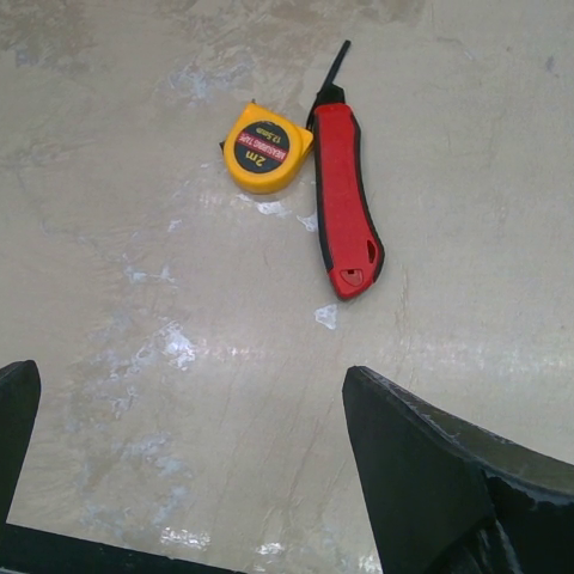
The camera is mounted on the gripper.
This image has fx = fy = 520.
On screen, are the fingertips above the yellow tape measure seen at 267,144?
no
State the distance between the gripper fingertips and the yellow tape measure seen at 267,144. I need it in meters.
approx 0.261 metres
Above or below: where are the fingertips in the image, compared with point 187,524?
above
